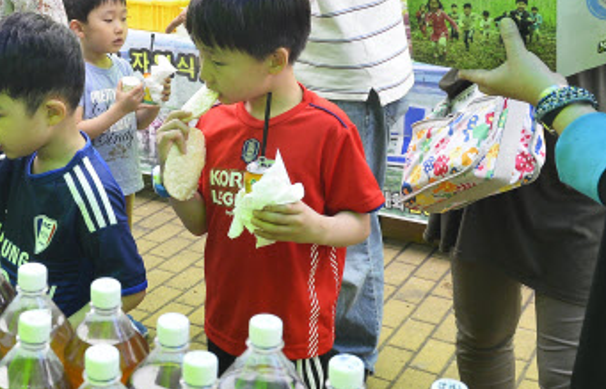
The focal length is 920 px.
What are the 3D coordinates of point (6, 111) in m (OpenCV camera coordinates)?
(-0.65, -0.18, 1.95)

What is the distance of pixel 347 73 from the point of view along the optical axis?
9.46 ft

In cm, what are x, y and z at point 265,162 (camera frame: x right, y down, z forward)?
(-9, -8, 217)

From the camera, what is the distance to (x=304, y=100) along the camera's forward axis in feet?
7.30

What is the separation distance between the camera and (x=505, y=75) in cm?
163

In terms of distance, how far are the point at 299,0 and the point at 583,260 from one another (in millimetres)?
872

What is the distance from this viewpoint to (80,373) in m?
1.23

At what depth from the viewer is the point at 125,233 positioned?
77.1 inches

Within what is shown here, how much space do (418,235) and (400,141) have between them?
23.5 inches

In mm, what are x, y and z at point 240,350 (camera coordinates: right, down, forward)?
(-153, 376, 2249)

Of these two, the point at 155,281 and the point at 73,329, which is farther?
the point at 155,281

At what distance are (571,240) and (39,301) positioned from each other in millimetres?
1355

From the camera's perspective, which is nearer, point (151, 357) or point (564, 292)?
point (151, 357)

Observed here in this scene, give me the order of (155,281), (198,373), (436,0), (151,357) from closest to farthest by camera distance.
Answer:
(198,373), (151,357), (436,0), (155,281)

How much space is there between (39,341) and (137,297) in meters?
0.84

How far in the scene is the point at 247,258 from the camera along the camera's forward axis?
7.30 feet

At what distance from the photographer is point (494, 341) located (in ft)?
8.21

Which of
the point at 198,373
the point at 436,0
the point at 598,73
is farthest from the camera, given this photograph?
the point at 598,73

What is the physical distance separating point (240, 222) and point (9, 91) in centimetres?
58

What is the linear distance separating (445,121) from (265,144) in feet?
1.33

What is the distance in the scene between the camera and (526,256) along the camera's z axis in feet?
7.39

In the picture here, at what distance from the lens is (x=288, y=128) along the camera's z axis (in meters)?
2.17

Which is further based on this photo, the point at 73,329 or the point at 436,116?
the point at 436,116
